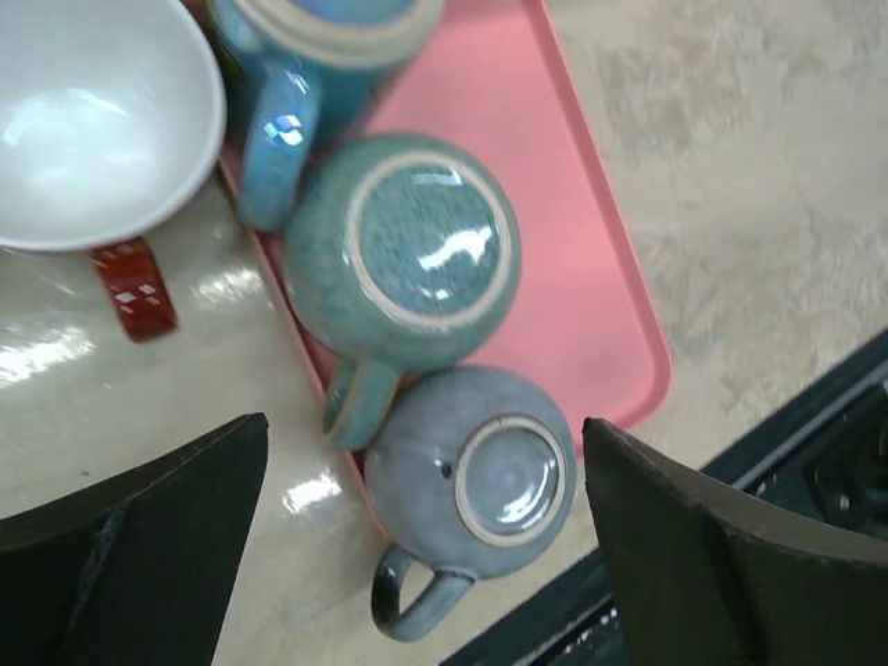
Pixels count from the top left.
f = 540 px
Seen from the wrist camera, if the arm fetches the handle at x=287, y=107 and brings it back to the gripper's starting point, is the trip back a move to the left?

No

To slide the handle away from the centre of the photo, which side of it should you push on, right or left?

Right

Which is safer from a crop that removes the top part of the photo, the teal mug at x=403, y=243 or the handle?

The teal mug

